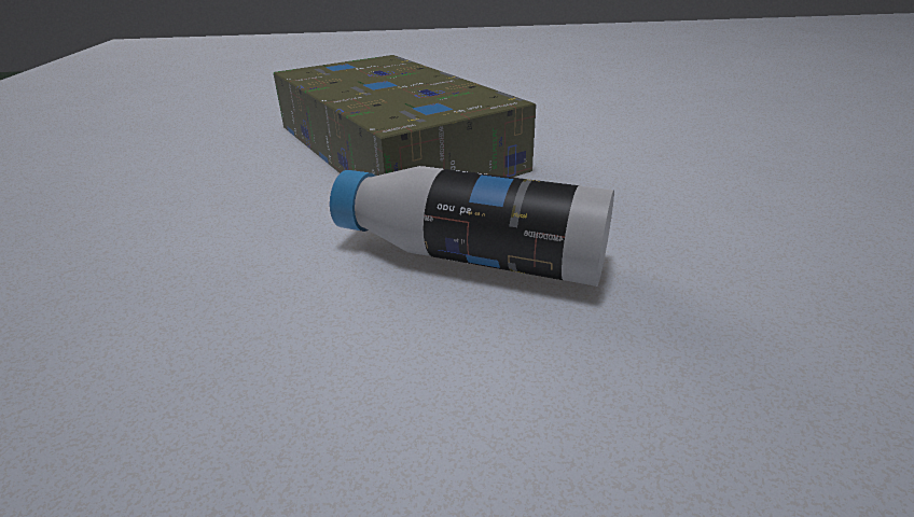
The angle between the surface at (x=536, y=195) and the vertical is 69°.
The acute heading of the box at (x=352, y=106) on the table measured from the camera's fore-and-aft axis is 32°.
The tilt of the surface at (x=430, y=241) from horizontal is 79°.
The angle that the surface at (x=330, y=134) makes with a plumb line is 0°.
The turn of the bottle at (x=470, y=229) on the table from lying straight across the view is 20°.
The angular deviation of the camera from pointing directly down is 58°.
